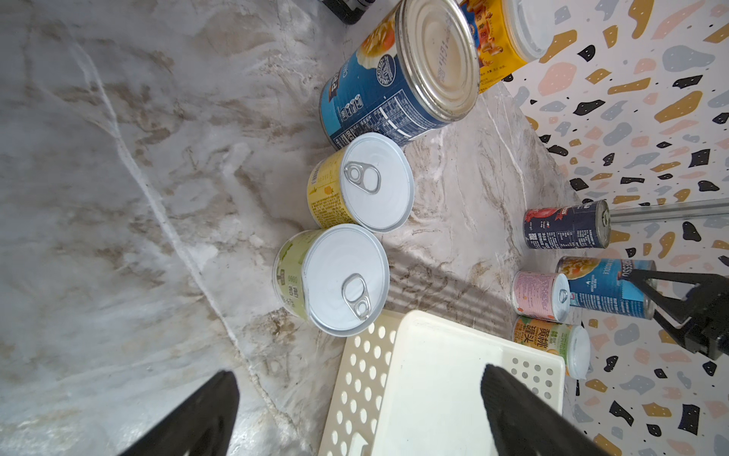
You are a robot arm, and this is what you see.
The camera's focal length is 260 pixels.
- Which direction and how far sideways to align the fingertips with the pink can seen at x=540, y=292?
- 29.1 centimeters to the right.
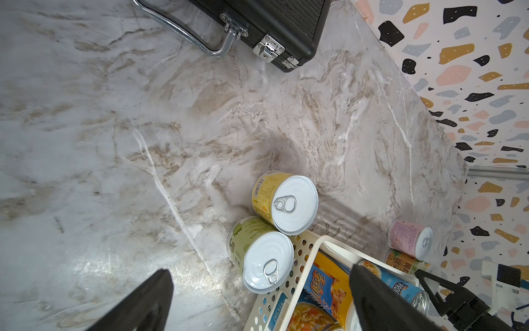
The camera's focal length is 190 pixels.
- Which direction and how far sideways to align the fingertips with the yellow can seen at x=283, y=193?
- 2.9 centimeters to the right.
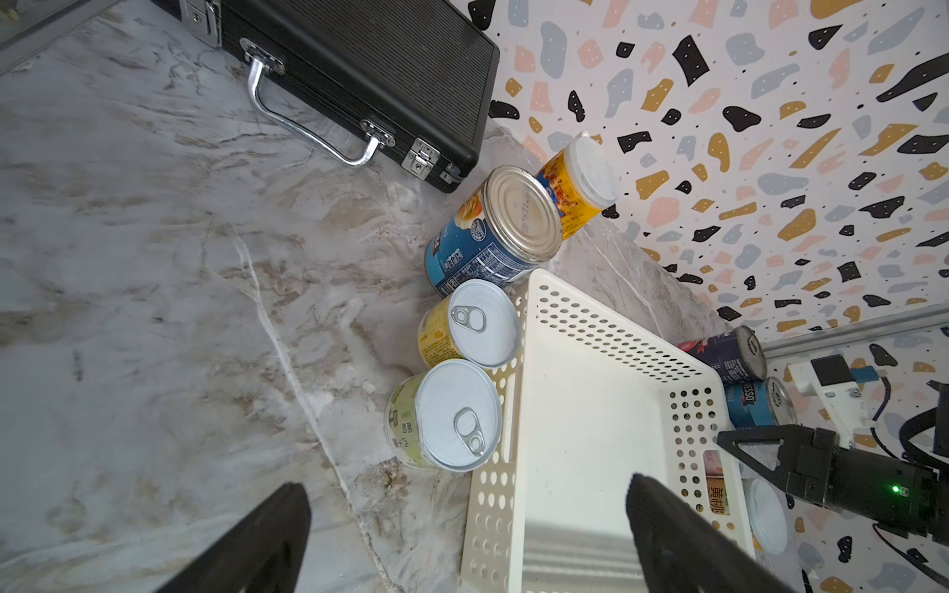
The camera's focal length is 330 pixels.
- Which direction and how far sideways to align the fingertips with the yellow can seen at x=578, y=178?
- 9.5 centimeters to the right.
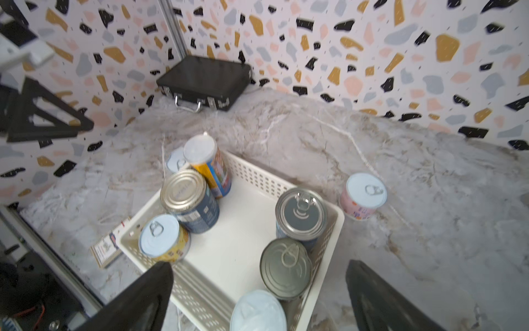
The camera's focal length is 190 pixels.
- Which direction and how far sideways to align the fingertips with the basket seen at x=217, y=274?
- 8.5 centimeters to the left.
